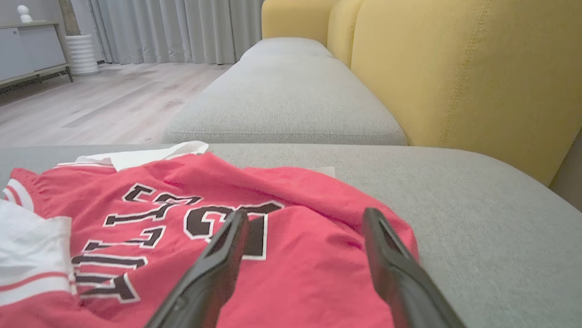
The image puts the spot at (339, 31) at a depth of 183.3 cm.
The range from the camera to the spot at (300, 93) is 73.8 cm.
The camera's distance to the spot at (393, 104) comes out to 77.9 cm.
Between the spot at (407, 66) and the spot at (545, 277), the one that comes first in depth is the spot at (545, 277).
Relative to the camera, the spot at (116, 76) sits at a depth of 285.3 cm.
From the look of it, the spot at (577, 58) is 46.4 cm from the camera.
